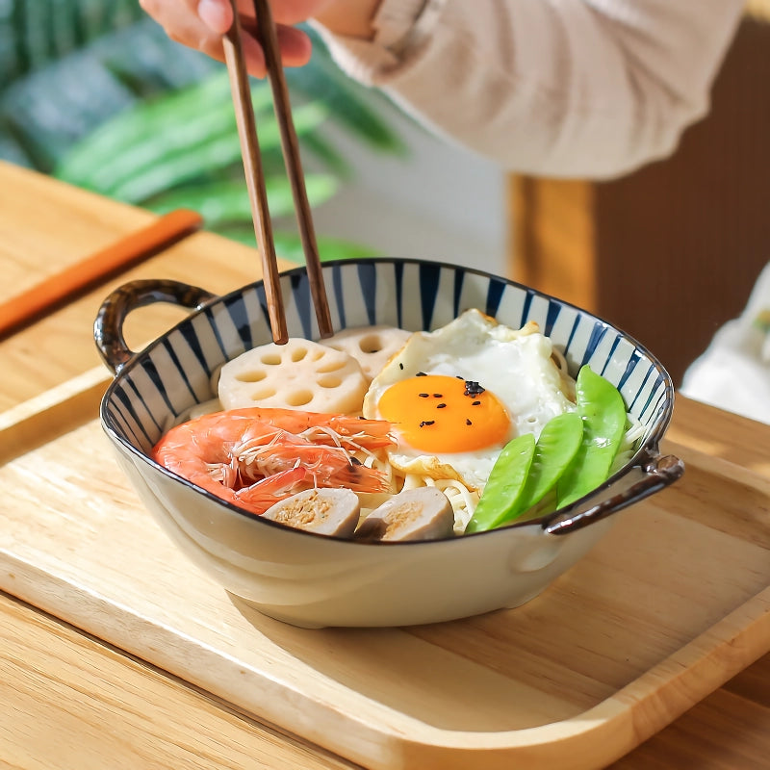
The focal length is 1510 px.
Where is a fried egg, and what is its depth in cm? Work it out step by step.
Pixel: (466, 397)
Edges: (395, 427), (551, 358)
Size in pixels = sqrt((551 - 395)^2 + (427 - 358)^2) = 171 px
Physical size: about 7.0 cm
Distance from the camera = focal length * physical size / size in pixels = 1510 * 7.0 / 171 = 61.8 cm
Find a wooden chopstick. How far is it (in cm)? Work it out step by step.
Pixel: (254, 176)
Edges: (231, 0), (280, 344)
Size in pixels = sqrt((280 - 231)^2 + (344 - 0)^2) = 347 px
Physical size: about 13.6 cm
Distance from the camera = focal length * physical size / size in pixels = 1510 * 13.6 / 347 = 59.2 cm
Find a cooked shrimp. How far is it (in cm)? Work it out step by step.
Pixel: (273, 453)
Edges: (152, 455), (391, 442)
Size in pixels = sqrt((391 - 152)^2 + (455 - 442)^2) = 239 px
Physical size: about 9.1 cm
Distance from the camera = focal length * physical size / size in pixels = 1510 * 9.1 / 239 = 57.5 cm
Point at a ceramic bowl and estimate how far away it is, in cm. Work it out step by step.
Pixel: (340, 562)
Edges: (104, 418), (672, 480)
Size in pixels = sqrt((672 - 104)^2 + (480 - 418)^2) = 571 px
Physical size: about 20.0 cm
Distance from the camera = focal length * physical size / size in pixels = 1510 * 20.0 / 571 = 52.9 cm
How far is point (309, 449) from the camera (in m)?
0.575
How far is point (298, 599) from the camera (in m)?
0.518
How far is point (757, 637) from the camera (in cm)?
54.9
